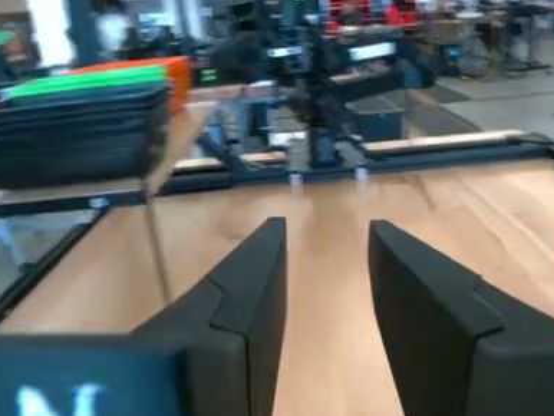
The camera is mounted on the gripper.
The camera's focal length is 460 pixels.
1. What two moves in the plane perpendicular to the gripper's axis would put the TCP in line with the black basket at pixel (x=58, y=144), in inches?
Move the gripper 7.2 in left and 2.0 in down.
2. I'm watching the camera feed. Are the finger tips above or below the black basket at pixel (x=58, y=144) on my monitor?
In the photo, the finger tips are below the black basket at pixel (x=58, y=144).
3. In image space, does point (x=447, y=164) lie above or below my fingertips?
In the photo, point (x=447, y=164) is above the fingertips.
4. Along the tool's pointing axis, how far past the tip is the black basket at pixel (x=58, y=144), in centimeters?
22.8 cm along the approach axis.
